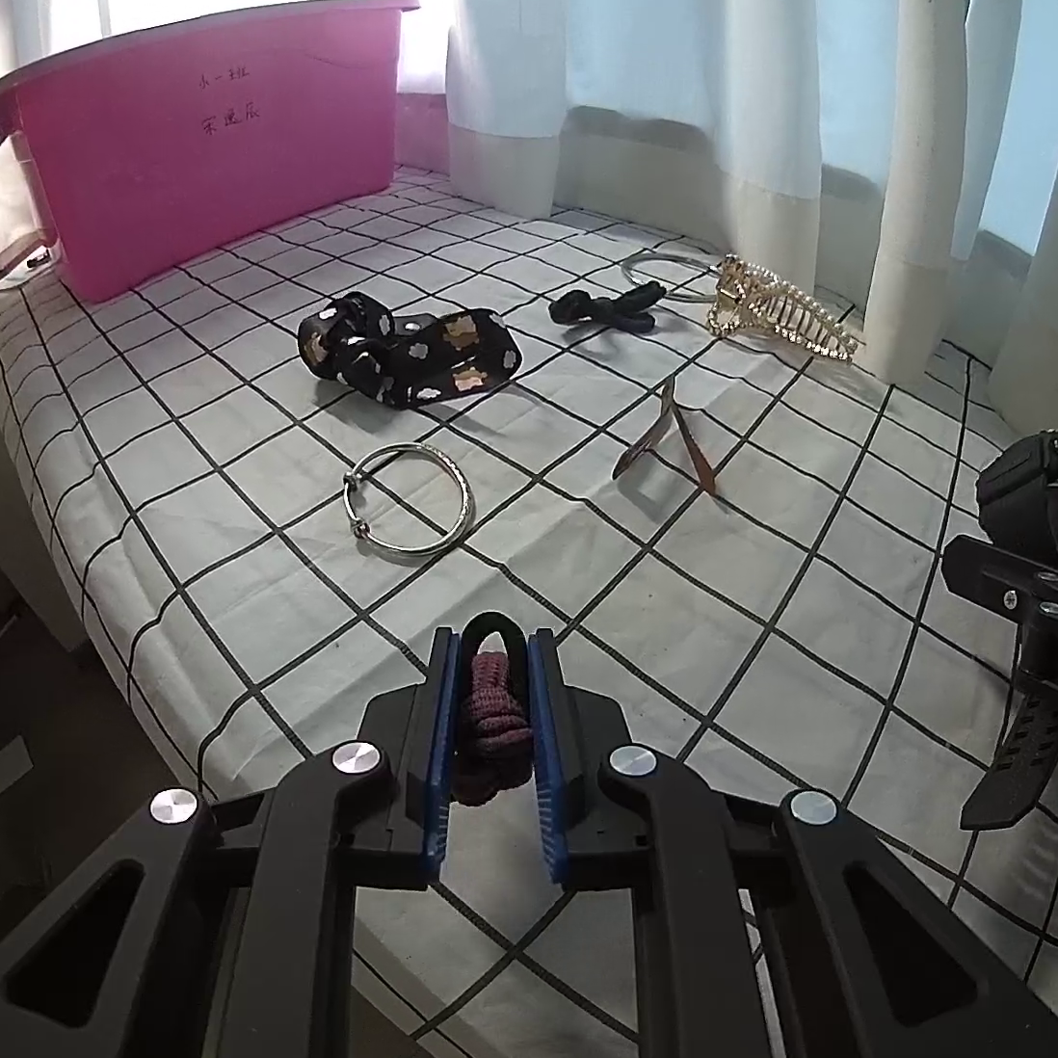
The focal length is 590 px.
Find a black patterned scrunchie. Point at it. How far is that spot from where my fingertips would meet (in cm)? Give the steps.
Where the fingertips would meet: pixel (491, 652), depth ≈ 13.1 cm
Black patterned scrunchie: pixel (412, 359), depth ≈ 23.8 cm
Forward = object depth - fingertip depth = 23.8 - 13.1 = 10.7 cm
Right of the fingertips ≈ -3.3 cm
Down from the fingertips ≈ -9.2 cm
Straight-line distance = √(forward² + right² + down²) = √(10.7² + (-3.3)² + (-9.2)²) = 14.5 cm
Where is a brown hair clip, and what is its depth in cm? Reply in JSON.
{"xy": [698, 459], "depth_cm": 21.2}
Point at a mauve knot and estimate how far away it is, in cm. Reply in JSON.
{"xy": [489, 721], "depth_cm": 10.0}
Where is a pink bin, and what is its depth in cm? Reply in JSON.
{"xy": [215, 147], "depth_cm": 33.4}
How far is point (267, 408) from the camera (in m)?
0.24
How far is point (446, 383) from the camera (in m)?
0.25
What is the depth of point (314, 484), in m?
0.21
